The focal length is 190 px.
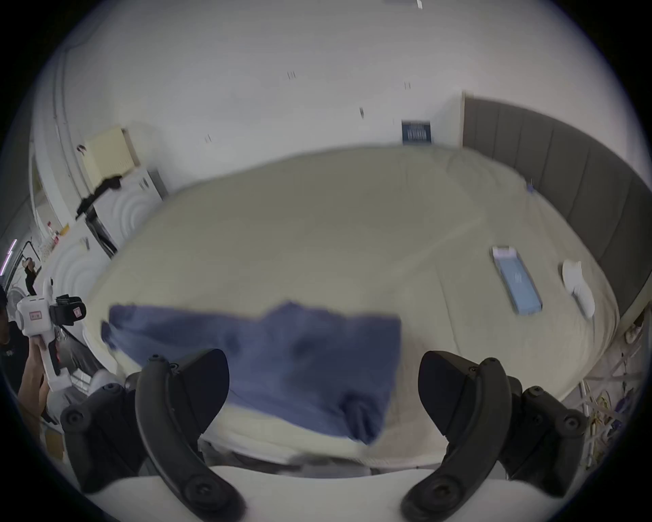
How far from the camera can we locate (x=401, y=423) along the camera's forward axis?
15.1cm

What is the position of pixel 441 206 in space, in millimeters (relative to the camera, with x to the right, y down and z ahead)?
(256, -121, 369)

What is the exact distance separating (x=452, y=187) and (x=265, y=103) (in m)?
1.049

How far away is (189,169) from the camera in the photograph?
1.098m

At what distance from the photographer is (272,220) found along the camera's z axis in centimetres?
45.1

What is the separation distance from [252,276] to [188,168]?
1375mm

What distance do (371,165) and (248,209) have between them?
42.1 centimetres

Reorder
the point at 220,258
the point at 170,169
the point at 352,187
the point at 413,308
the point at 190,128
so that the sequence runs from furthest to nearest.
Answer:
the point at 170,169
the point at 190,128
the point at 352,187
the point at 220,258
the point at 413,308

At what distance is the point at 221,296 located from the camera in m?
0.319

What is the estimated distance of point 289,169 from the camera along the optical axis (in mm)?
724

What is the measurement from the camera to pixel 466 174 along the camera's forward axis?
0.447 metres

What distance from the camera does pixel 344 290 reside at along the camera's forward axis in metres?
0.284

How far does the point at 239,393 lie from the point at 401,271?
0.289 metres

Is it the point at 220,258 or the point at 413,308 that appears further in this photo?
the point at 220,258

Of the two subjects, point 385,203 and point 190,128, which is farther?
point 190,128

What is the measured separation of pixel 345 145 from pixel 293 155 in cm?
27.9

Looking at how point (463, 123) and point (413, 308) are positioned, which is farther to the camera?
point (463, 123)

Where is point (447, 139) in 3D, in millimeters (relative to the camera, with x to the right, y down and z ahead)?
(729, -734, 857)

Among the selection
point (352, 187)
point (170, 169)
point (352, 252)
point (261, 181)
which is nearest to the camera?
point (352, 252)

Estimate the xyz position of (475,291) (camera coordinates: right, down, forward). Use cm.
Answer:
(22.4, 4.5, 23.2)

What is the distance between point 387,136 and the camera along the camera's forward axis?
3.029ft

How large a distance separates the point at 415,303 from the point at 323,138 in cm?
106.2

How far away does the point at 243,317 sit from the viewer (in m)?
0.281
